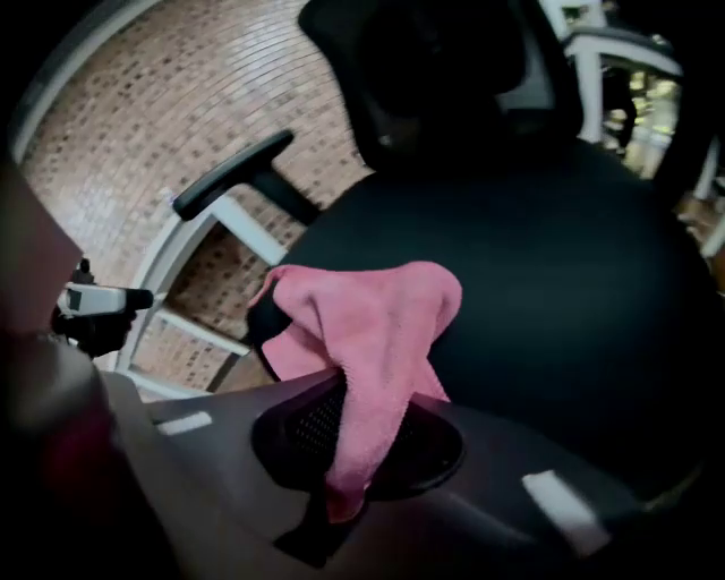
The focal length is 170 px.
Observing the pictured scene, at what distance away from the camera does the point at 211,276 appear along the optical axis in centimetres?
84.1

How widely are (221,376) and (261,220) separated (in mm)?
1165

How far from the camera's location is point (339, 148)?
965mm

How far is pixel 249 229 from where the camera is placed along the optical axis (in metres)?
0.453

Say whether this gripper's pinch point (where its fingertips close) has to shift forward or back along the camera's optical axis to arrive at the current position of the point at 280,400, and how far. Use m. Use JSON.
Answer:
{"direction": "back", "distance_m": 0.052}

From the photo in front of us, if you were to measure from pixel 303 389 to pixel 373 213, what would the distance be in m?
0.221

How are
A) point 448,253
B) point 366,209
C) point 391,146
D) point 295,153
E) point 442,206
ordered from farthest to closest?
point 295,153 → point 391,146 → point 366,209 → point 442,206 → point 448,253

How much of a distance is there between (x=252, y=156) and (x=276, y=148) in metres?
0.050

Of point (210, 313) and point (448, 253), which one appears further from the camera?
point (210, 313)

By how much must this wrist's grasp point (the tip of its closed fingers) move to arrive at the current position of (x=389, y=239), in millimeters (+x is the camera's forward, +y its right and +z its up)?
(67, 34, 100)

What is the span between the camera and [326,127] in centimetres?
85.2

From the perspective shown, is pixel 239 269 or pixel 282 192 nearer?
pixel 282 192

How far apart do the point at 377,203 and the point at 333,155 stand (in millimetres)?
1053

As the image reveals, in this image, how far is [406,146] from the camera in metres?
0.317

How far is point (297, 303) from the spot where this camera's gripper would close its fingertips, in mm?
67

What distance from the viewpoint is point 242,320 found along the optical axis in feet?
3.498

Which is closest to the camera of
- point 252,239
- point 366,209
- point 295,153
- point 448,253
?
point 448,253

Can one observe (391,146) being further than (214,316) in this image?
No

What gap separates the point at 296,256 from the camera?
0.253 m

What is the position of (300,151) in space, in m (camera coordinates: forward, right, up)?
(0.850, -0.379, 0.810)

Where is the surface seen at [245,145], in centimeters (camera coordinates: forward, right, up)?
(66.4, -64.2, 75.7)

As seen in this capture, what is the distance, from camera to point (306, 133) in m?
0.810

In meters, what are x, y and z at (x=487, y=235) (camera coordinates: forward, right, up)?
(0.119, 0.101, 0.040)

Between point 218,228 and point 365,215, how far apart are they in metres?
0.998

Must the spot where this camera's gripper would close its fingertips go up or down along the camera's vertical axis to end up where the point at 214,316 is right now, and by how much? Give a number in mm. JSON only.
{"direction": "down", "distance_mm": 163}

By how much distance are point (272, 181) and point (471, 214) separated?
12.58 inches

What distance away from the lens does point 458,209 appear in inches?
6.10
